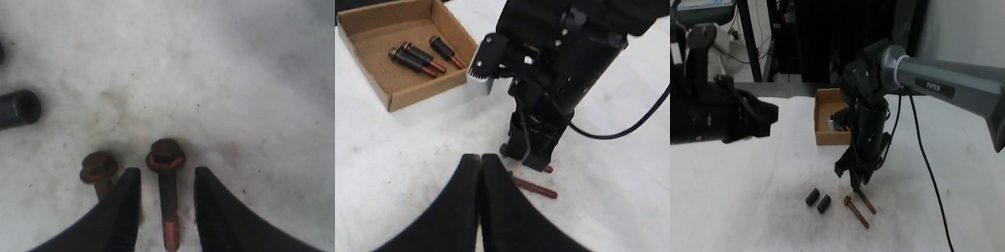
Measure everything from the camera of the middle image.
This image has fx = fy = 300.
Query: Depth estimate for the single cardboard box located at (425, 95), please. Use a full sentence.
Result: Relative to the camera, the single cardboard box located at (425, 95) sits at a depth of 0.406 m.
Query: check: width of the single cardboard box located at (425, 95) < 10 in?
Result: yes
